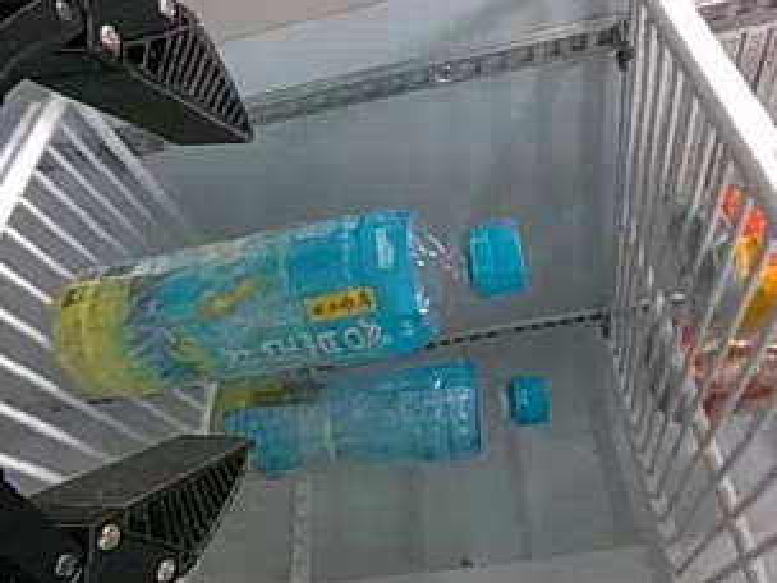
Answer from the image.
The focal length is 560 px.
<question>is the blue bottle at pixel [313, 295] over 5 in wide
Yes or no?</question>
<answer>no</answer>
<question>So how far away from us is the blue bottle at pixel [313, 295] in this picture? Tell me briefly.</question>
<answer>Roughly 9.0 in.</answer>
